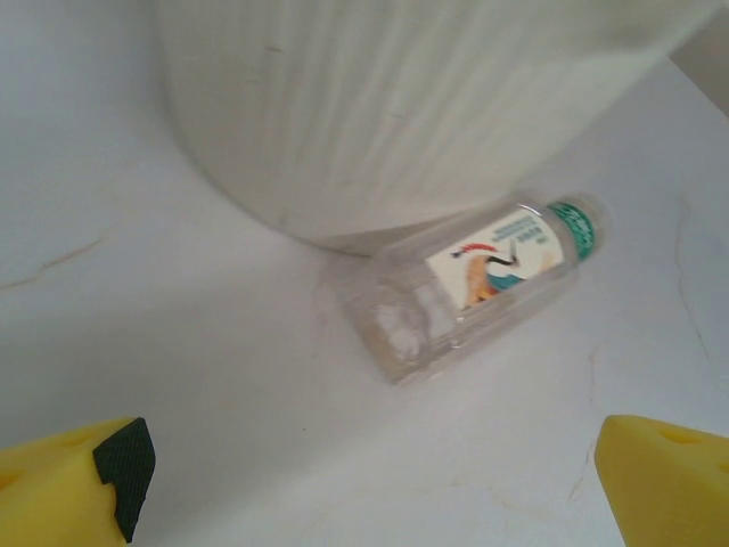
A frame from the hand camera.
Q: Of the two, the spot at (620, 47) and the spot at (128, 354), which is closest to the camera?
A: Of the two, the spot at (620, 47) and the spot at (128, 354), the one nearest the camera is the spot at (620, 47).
Q: Of the two, the spot at (672, 138) and the spot at (477, 108), which is closest to the camera?
A: Of the two, the spot at (672, 138) and the spot at (477, 108), the one nearest the camera is the spot at (477, 108).
Q: Of the two, the spot at (467, 491) and the bin at (399, 103), which is closest to the camera?
A: Of the two, the spot at (467, 491) and the bin at (399, 103), the one nearest the camera is the bin at (399, 103).
Q: Of the two, the spot at (625, 39) and the spot at (501, 127), which is closest to the camera?
A: Of the two, the spot at (625, 39) and the spot at (501, 127), the one nearest the camera is the spot at (625, 39).
Q: Taking depth into account, what's the distance between the spot at (128, 354) and the bin at (399, 103)? Round it.
A: The real-world distance between the spot at (128, 354) and the bin at (399, 103) is approximately 14 cm.
